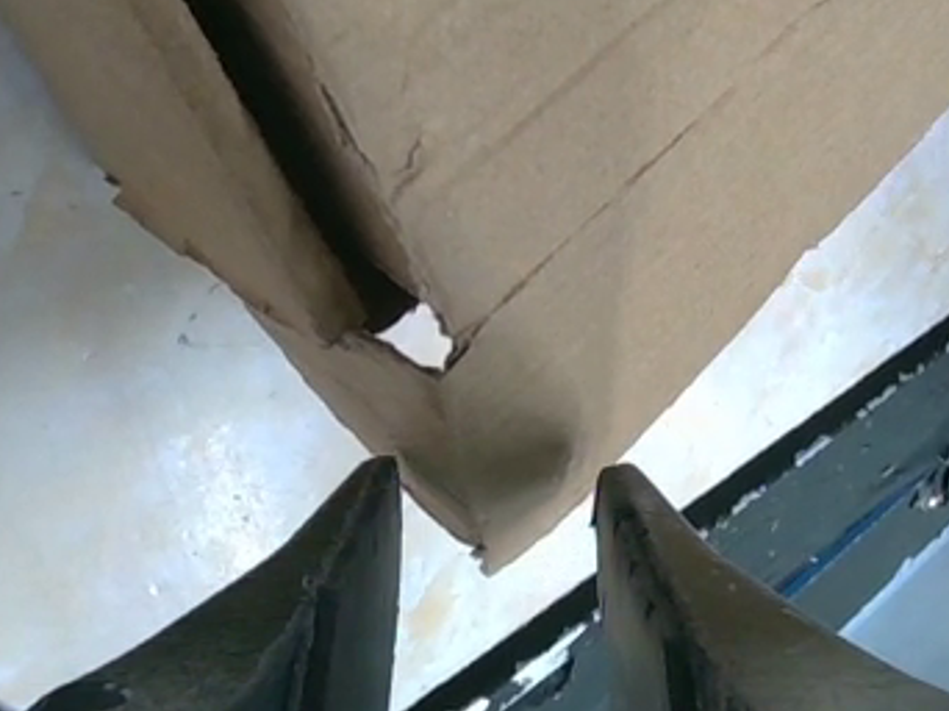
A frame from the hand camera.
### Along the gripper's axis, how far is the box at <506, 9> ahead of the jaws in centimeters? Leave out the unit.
1

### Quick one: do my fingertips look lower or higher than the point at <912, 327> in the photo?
lower

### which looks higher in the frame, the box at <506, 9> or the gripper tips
the box at <506, 9>

